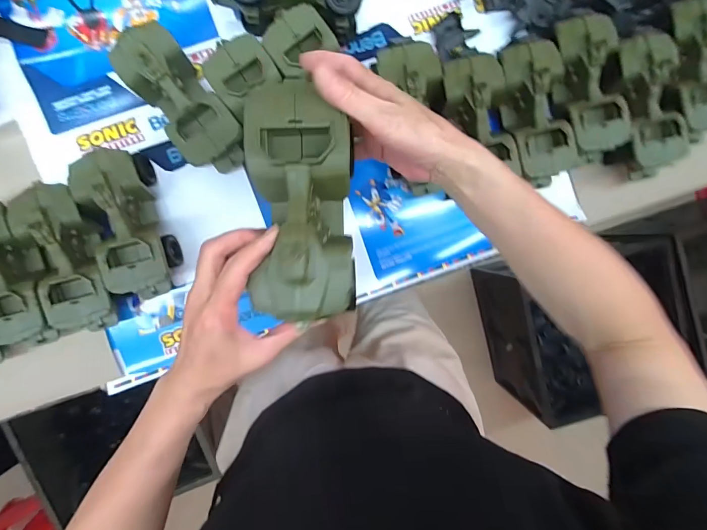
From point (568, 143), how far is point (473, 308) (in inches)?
34.20

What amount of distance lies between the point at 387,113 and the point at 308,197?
85 millimetres

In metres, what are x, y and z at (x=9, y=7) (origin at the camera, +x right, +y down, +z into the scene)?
(-0.448, -0.336, 0.481)

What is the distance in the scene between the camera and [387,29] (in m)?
0.522

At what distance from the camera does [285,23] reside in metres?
0.446

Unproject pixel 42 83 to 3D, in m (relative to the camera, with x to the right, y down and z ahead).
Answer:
(-0.413, -0.241, 0.490)

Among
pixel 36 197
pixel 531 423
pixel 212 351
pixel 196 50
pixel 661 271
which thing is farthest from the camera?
pixel 531 423

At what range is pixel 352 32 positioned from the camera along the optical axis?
0.514 metres

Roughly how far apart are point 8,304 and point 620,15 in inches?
35.90

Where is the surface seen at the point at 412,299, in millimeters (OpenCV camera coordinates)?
(106, 61, 663)

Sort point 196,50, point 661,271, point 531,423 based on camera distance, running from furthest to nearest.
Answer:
point 531,423
point 661,271
point 196,50

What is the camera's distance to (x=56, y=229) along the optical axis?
1.453ft

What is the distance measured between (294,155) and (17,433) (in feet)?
3.587

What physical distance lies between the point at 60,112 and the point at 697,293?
73.10 inches

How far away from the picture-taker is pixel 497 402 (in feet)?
4.077

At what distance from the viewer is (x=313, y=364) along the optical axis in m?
0.483

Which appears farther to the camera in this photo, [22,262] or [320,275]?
[22,262]

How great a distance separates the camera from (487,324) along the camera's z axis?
125.5 centimetres

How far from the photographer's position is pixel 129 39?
43.0cm

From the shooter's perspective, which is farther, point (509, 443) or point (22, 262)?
point (509, 443)

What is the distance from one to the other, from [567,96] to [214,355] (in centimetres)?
55.8

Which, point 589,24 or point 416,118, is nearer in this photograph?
point 416,118

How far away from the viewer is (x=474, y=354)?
4.230 feet
